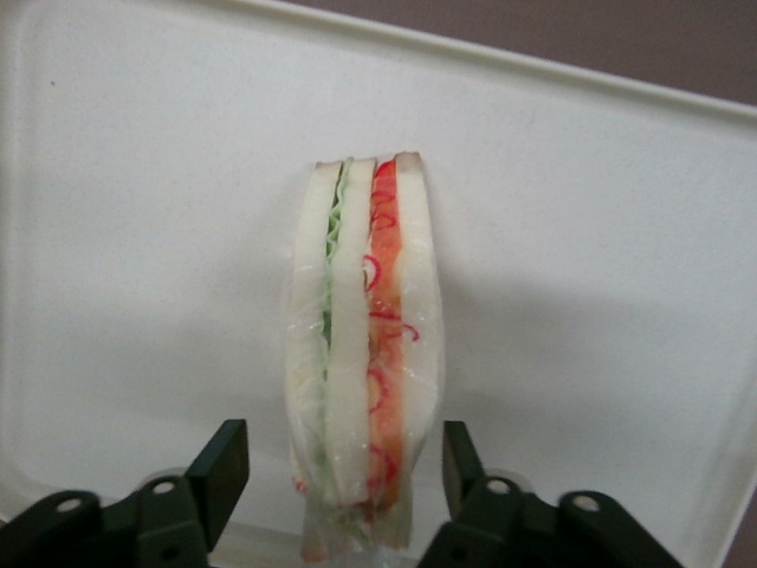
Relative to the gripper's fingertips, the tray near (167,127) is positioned 8.3 cm left, 11.7 cm up and 5.9 cm forward.
